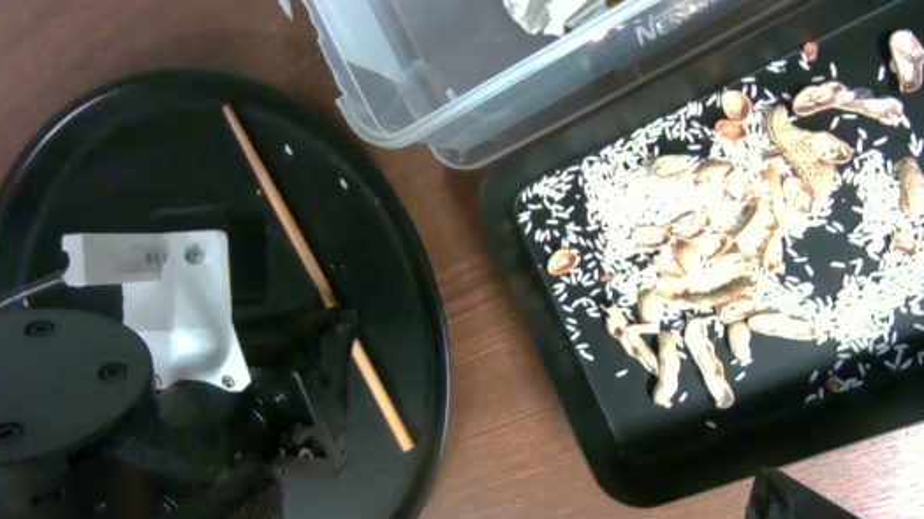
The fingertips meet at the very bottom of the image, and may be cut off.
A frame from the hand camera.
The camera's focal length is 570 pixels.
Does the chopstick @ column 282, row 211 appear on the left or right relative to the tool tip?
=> left
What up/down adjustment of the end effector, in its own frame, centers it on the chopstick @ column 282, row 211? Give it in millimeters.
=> 31 mm down
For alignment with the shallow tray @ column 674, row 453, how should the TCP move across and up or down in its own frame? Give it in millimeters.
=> 89 mm to the right, 141 mm down
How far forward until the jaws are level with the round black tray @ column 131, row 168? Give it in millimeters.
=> approximately 308 mm
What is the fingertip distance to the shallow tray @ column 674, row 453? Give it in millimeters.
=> approximately 242 mm
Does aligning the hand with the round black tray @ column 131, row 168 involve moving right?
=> no
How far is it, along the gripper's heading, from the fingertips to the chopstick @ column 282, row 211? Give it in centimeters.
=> approximately 26.3 cm
